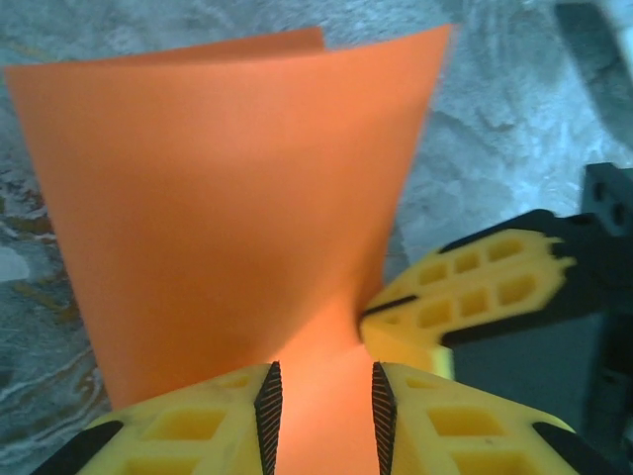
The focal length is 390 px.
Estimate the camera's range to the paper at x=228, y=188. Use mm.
89 mm
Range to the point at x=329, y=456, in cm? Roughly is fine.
13 cm
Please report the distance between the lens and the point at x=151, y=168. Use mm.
75 mm
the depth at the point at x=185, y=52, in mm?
88 mm
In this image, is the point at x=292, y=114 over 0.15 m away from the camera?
nope
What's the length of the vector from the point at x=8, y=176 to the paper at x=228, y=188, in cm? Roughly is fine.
4 cm
